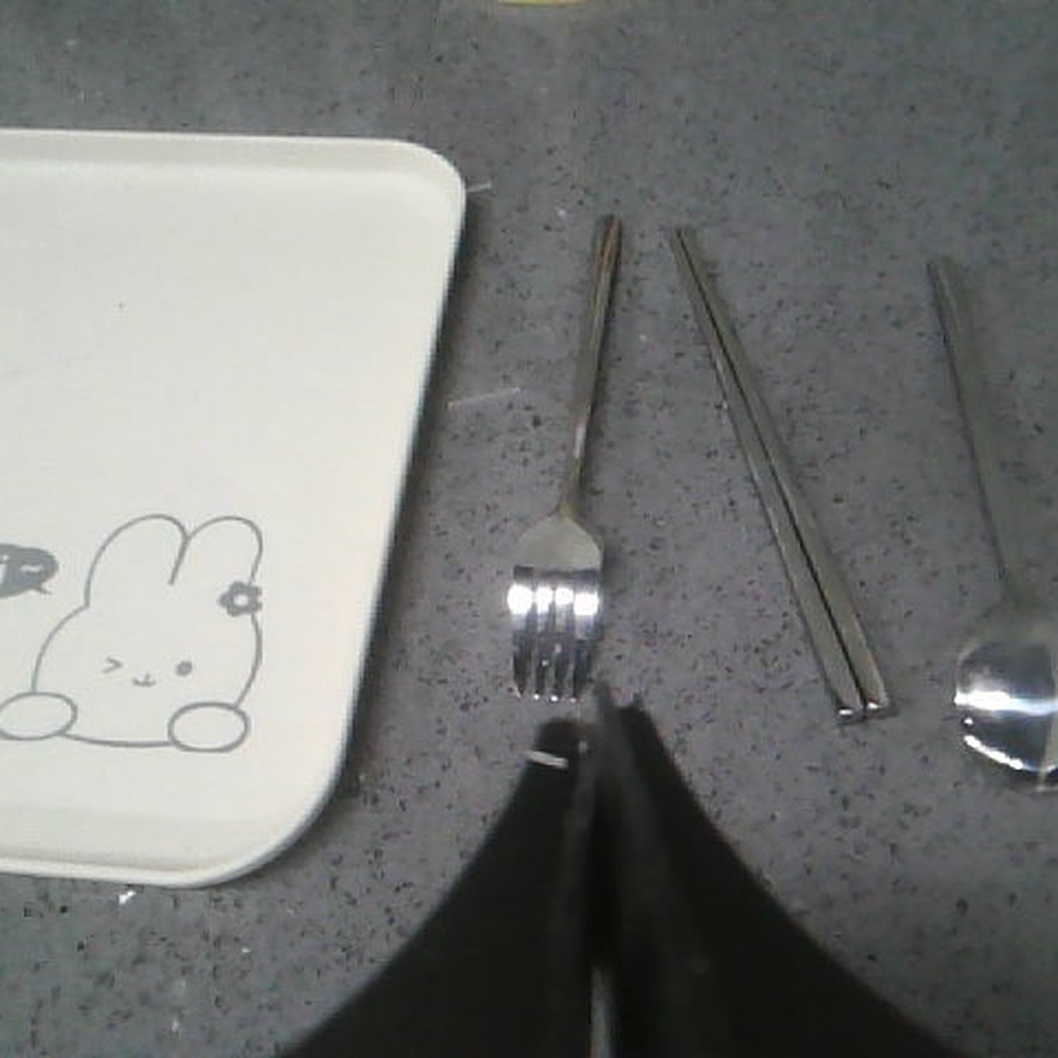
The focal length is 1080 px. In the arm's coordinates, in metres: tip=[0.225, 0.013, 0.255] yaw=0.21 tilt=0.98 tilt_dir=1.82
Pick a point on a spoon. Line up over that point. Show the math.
Spoon: at (1030, 682)
Spot straight below the gripper: (653, 1047)
Gap right in the picture ≈ 0.099 m
Gap up in the picture ≈ 0.082 m
Picture right, in the arm's axes = (cos(yaw), sin(yaw)) = (cos(0.21), sin(0.21)) = (0.978, 0.208)
Picture up, in the arm's axes = (-sin(yaw), cos(yaw)) = (-0.208, 0.978)
Move = gap right * picture right + gap up * picture up = 0.099 * (0.978, 0.208) + 0.082 * (-0.208, 0.978) = (0.080, 0.101) m
Goal = tip + move = (0.225, 0.013) + (0.080, 0.101) = (0.305, 0.114) m
Length of the move = sqrt(0.080^2 + 0.101^2) = 0.129 m
Already lined up (within 0.02 m)? 0.129 >= 0.02, so no
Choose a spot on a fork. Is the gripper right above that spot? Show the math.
Fork: at (554, 596)
Spot straight below the gripper: (653, 1047)
Gap right in the picture ≈ -0.022 m
Gap up in the picture ≈ 0.112 m
Picture right, in the arm's axes = (cos(yaw), sin(yaw)) = (cos(0.21), sin(0.21)) = (0.978, 0.208)
Picture up, in the arm's axes = (-sin(yaw), cos(yaw)) = (-0.208, 0.978)
Move = gap right * picture right + gap up * picture up = -0.022 * (0.978, 0.208) + 0.112 * (-0.208, 0.978) = (-0.045, 0.105) m
Goal = tip + move = (0.225, 0.013) + (-0.045, 0.105) = (0.180, 0.118) m
Length of the move = sqrt((-0.045)^2 + 0.105^2) = 0.114 m
Lined up (within 0.02 m)? 0.114 >= 0.02, so no
